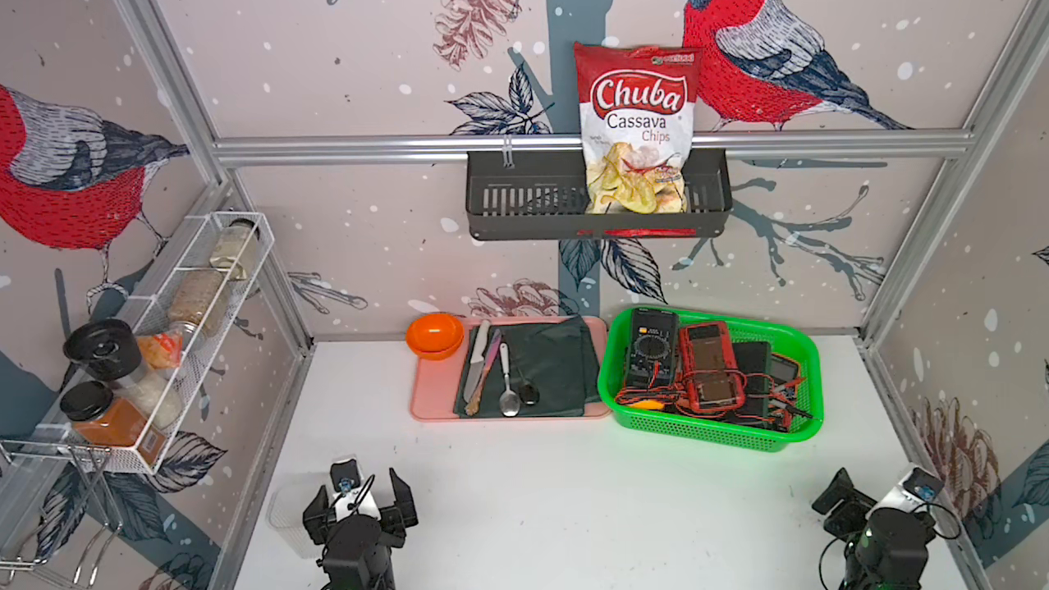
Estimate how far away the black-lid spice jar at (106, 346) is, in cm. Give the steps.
Real size ~ 7.8 cm
Edges: (77, 325), (134, 367)
Size in the image = sqrt((134 - 77)**2 + (367 - 325)**2) = 71 px
Focal length ~ 600 px
Distance from the camera = focal length * real size / size in the image = 600 * 7.8 / 71 = 65.9 cm
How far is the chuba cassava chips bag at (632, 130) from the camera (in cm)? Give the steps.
Real size ~ 22.9 cm
Edges: (627, 214), (637, 46)
Size in the image = sqrt((637 - 627)**2 + (214 - 46)**2) = 168 px
Distance from the camera = focal length * real size / size in the image = 600 * 22.9 / 168 = 81.8 cm
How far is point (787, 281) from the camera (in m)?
1.207
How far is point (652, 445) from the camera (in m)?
1.050
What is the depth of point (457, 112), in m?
0.932
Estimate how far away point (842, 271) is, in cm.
119.9
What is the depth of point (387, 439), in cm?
107.9
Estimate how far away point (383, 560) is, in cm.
68.7
